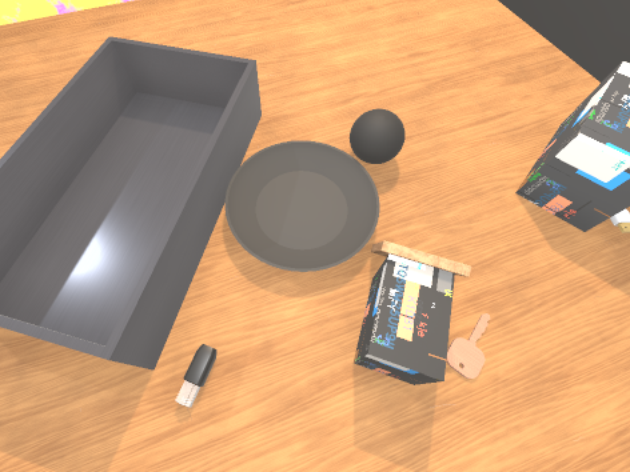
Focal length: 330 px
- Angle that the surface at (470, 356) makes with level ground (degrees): 0
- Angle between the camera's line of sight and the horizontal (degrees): 64
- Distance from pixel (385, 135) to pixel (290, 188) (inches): 4
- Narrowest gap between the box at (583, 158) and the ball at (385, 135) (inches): 5
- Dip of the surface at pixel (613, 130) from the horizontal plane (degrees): 0
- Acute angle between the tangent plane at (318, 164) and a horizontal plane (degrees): 31
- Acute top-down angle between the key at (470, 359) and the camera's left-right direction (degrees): 52
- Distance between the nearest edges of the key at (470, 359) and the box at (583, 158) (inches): 5
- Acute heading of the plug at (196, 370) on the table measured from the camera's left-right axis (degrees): 71
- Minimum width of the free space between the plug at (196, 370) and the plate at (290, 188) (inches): 3
